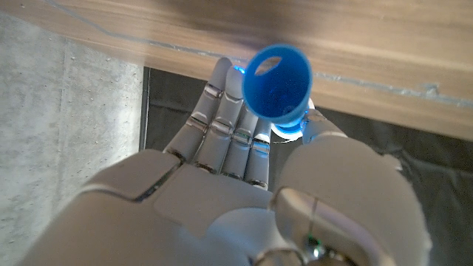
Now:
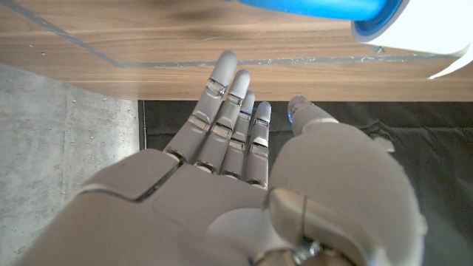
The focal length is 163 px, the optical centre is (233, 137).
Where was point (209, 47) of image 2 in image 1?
[207, 40]
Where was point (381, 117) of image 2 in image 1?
[406, 145]
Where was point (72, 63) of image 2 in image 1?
[59, 20]
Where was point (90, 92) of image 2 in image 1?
[92, 50]
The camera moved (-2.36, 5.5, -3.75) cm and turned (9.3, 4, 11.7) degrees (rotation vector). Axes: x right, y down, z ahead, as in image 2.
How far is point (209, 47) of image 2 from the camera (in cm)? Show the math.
Match in image 1: (207, 40)
Lens distortion: small, but non-square pixels can throw off triangulation
Depth ≈ 22.6 cm
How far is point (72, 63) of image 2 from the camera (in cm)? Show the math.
Match in image 1: (59, 20)
Lens distortion: small, but non-square pixels can throw off triangulation
Depth ≈ 28.6 cm
